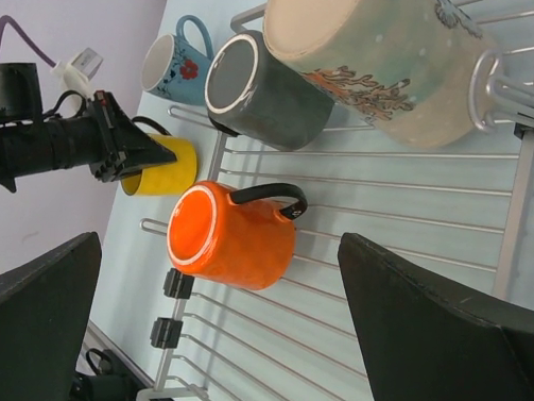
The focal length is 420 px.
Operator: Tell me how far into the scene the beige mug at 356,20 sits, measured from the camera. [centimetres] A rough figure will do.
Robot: ~20 centimetres
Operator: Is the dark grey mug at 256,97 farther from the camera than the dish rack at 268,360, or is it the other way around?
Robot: The dish rack
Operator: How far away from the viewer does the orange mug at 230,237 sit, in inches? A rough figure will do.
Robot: ~13 inches
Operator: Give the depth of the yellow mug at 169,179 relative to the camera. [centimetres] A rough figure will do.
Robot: ~56 centimetres
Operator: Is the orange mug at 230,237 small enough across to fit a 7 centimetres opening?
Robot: No
